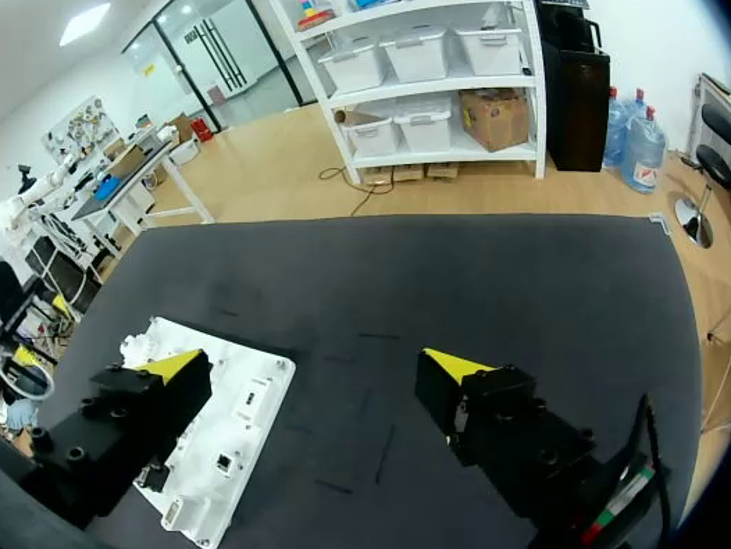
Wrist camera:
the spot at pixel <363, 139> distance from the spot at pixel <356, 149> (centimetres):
14
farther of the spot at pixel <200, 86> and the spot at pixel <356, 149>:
spot at pixel <200, 86>
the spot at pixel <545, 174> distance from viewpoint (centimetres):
130
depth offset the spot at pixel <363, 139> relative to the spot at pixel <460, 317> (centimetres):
119
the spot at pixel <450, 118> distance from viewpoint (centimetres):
146
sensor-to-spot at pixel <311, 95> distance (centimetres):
276
